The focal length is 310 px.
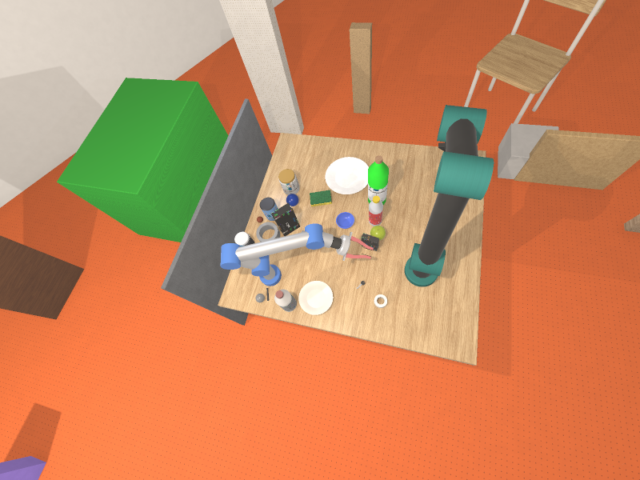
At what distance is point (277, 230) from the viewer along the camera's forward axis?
147.8cm

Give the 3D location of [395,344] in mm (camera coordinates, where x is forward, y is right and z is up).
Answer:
(1242, 302, -417)

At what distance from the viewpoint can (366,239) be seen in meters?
1.347

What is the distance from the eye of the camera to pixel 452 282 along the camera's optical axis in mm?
1311

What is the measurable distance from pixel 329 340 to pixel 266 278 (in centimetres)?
78.4

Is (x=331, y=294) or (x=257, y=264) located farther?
(x=331, y=294)

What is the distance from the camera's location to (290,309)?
1325 millimetres

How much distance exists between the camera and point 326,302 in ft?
4.406

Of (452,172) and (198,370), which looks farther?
(198,370)

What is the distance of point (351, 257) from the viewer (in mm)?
1275

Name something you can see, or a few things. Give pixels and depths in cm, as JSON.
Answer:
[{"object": "bottle", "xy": [375, 211], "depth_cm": 134.5}, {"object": "sponge", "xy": [320, 198], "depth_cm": 154.3}, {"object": "can", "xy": [268, 207], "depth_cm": 146.3}]

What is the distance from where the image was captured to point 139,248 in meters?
2.413

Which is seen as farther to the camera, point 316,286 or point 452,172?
point 316,286

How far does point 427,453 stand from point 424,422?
0.142 metres

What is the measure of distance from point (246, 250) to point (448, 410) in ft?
4.666

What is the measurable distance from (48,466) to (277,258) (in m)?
1.942

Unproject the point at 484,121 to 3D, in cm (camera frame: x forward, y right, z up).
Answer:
(88.7, 46.8, 33.8)

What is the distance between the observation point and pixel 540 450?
5.159 feet
